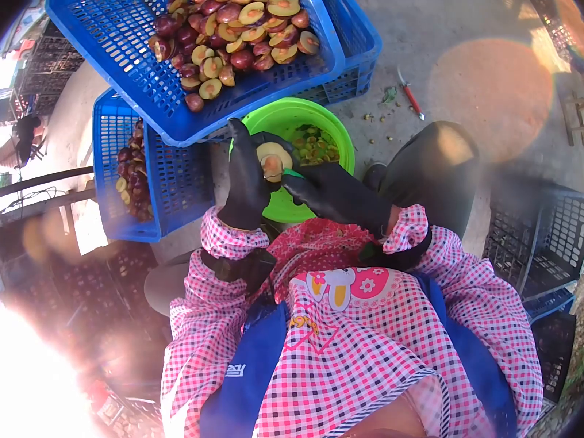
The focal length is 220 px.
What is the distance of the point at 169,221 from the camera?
1.955ft

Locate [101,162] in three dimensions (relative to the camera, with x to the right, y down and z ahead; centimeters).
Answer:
(-71.5, -21.8, 59.2)

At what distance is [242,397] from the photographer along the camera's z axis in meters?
0.157

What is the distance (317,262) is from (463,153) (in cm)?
27.9

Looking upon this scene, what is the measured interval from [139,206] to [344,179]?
78.8 cm

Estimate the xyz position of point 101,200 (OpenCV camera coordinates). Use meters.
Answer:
(-0.721, -0.077, 0.618)

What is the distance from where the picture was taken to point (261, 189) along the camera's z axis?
11.65 inches

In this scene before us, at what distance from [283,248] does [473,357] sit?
1.330 ft

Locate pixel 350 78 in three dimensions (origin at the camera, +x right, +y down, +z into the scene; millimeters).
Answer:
(135, -324, 428)

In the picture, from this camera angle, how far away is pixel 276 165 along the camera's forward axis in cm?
29.7

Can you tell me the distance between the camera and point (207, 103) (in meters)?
0.448

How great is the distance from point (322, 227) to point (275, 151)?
9.80 inches

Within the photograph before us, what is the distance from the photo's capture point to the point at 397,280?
0.780 feet

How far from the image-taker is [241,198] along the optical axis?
287 mm

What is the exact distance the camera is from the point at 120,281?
756 mm

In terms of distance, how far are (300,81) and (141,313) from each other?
1.083 m

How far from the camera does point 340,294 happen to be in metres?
0.261

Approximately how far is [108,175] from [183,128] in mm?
495
